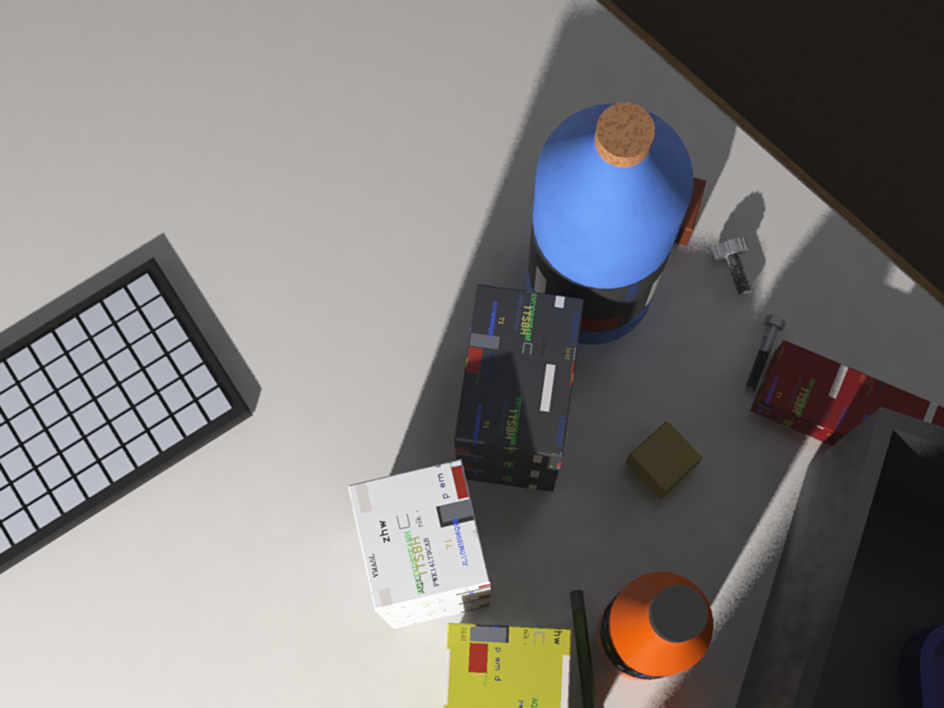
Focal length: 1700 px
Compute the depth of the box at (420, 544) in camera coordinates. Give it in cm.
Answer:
95.0 centimeters
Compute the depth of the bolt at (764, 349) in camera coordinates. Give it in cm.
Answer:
115.8 centimeters
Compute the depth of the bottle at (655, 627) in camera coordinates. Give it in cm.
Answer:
90.1 centimeters
